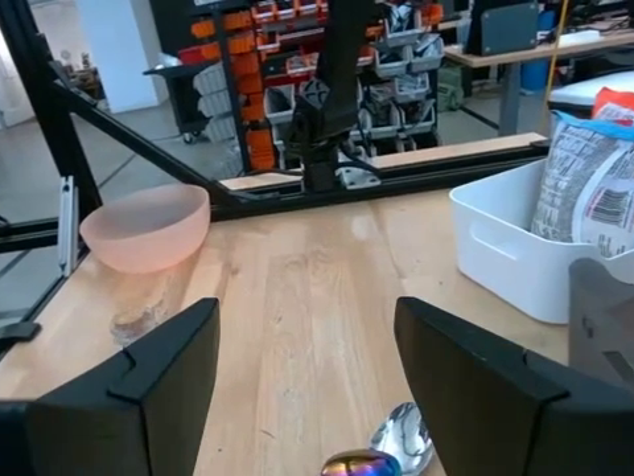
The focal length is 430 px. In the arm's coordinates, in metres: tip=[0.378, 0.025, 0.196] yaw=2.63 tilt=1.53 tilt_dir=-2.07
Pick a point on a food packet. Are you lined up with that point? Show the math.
Food packet: at (610, 192)
Spot straight below the gripper: below the picture
Offset right in the picture ≈ 0.273 m
Offset up in the picture ≈ 0.258 m
Picture right, in the arm's axes = (cos(yaw), sin(yaw)) = (cos(2.63), sin(2.63)) = (-0.872, 0.490)
Picture up, in the arm's axes = (-sin(yaw), cos(yaw)) = (-0.490, -0.872)
Move = offset right * picture right + offset up * picture up = 0.273 * (-0.872, 0.490) + 0.258 * (-0.490, -0.872) = (-0.364, -0.091) m
Goal = tip + move = (0.378, 0.025) + (-0.364, -0.091) = (0.014, -0.066) m
Distance to move = sqrt((-0.364)^2 + (-0.091)^2) = 0.375 m
Lined up (within 0.02 m)? 0.375 >= 0.02, so no
